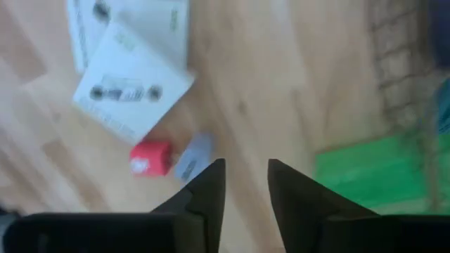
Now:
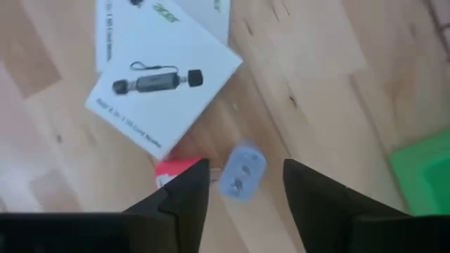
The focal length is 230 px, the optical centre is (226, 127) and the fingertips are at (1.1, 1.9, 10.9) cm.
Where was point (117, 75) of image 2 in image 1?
[93, 84]
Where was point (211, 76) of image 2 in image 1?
[168, 92]
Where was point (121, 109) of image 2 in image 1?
[100, 109]
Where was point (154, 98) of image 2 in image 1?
[124, 103]
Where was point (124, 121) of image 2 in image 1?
[103, 117]
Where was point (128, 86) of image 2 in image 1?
[102, 95]
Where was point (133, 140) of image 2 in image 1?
[112, 130]
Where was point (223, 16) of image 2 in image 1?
[178, 38]
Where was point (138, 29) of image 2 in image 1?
[105, 50]
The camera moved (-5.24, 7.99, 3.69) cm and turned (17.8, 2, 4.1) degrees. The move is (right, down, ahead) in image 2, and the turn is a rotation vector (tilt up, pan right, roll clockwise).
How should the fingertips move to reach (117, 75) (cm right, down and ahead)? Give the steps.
Match in image 1: (93, 84)
Lens distortion: small
With the camera's turn undone = (93, 84) rotated by (-17.8, -2, -4.1) degrees = (82, 166)
Parallax in y = 166 - 75 = 91 px
Pixels from centre = 166 - 127 = 39 px
Depth = (focal length × move down - pixels from centre × move ahead) / parallax = (230 × 7.99 - 39 × 3.69) / 91 = (1837.7 - 143.91) / 91 = 1693.79 / 91 = 18.6 cm
Right of the camera ≈ -9.0 cm
Down from the camera ≈ -4.3 cm
Offset = (right, down, depth) - fingertips = (-9.0, -4.3, 18.6) - (1.1, 1.9, 10.9) = (-10.1, -6.2, 7.7) cm
Between the fingers? no
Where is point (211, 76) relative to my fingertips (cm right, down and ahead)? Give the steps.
Match in image 1: (168, 92)
Lens distortion: small
With the camera's turn undone = (168, 92) rotated by (-17.8, -2, -4.1) degrees = (159, 169)
Parallax in y = 169 - 76 = 93 px
Pixels from centre = 169 - 127 = 42 px
Depth = (focal length × move down - pixels from centre × move ahead) / parallax = (230 × 7.99 - 42 × 3.69) / 93 = (1837.7 - 154.98) / 93 = 1682.72 / 93 = 18.1 cm
Right of the camera = (x - centre x) × depth / focal length = (211 - 226) × 18.1 / 230 = -1.2 cm
Down from the camera = (y - centre y) × depth / focal length = (76 - 127) × 18.1 / 230 = -4.0 cm
Offset = (right, down, depth) - fingertips = (-1.2, -4.0, 18.1) - (1.1, 1.9, 10.9) = (-2.3, -5.9, 7.2) cm
Between the fingers? no
